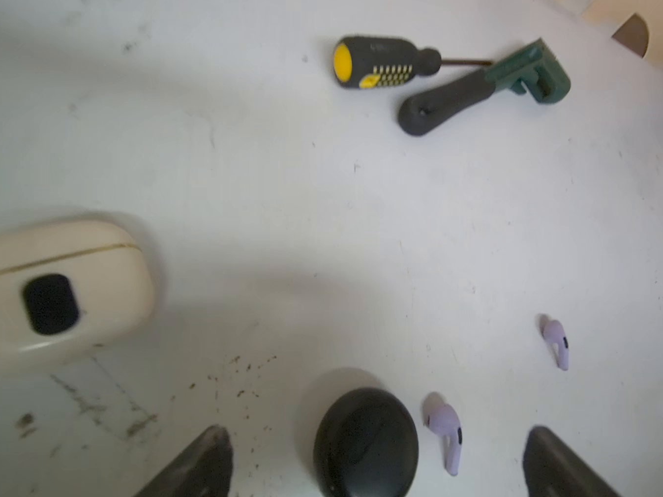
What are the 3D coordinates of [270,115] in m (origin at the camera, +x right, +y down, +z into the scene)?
(-0.033, -0.072, 0.200)

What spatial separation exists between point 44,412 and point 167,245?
6.8 centimetres

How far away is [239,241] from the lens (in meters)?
0.170

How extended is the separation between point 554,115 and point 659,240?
178 millimetres

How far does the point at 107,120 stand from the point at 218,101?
51mm

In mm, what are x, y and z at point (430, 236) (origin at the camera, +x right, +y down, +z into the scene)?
(66, -7, 210)

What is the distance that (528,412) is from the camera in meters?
0.191

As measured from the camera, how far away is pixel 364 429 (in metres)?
0.143

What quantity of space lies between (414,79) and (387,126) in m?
0.055

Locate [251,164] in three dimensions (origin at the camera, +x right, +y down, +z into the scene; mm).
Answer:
(-41, -42, 186)

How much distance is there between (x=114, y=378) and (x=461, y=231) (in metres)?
0.200

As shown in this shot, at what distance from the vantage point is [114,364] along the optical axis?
5.51 inches

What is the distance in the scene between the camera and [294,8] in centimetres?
23.6

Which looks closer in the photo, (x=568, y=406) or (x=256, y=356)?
(x=256, y=356)

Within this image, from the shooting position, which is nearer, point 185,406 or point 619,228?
point 185,406

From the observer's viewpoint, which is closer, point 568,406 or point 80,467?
point 80,467

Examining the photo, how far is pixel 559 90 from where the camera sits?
29.7 centimetres

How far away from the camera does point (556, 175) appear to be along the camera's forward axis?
0.930ft

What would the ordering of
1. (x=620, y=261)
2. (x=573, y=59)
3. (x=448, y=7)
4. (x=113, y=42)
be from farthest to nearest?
(x=573, y=59), (x=448, y=7), (x=620, y=261), (x=113, y=42)

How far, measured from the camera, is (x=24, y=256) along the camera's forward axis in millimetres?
125

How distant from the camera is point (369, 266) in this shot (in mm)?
189

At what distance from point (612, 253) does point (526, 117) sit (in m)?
0.146

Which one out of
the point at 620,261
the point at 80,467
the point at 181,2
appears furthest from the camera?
the point at 620,261
